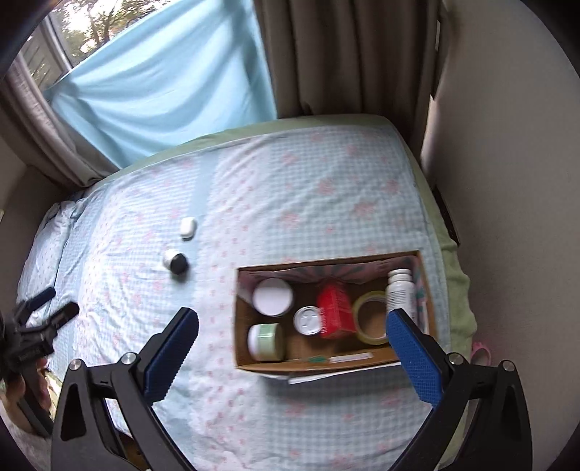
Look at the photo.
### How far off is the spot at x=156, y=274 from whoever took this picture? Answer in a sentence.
Seen from the camera, the spot at x=156, y=274 lies at a depth of 52.3 cm.

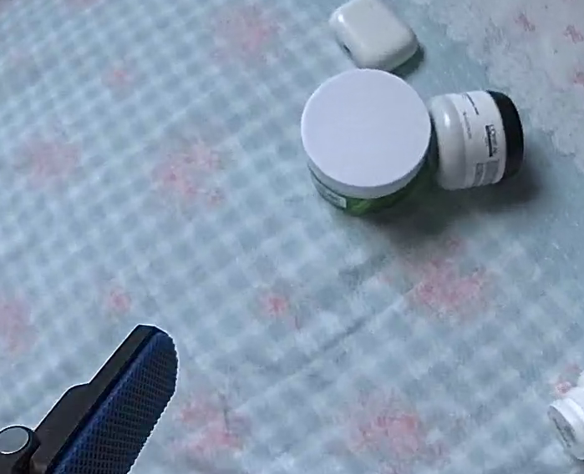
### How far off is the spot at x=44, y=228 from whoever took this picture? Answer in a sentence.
Seen from the camera, the spot at x=44, y=228 lies at a depth of 33.0 cm.

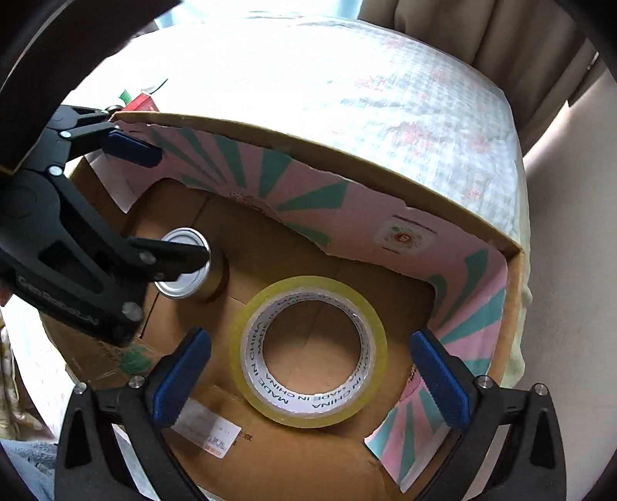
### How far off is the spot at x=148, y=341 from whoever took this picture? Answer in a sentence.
Seen from the camera, the spot at x=148, y=341 lies at a depth of 17.2 cm.

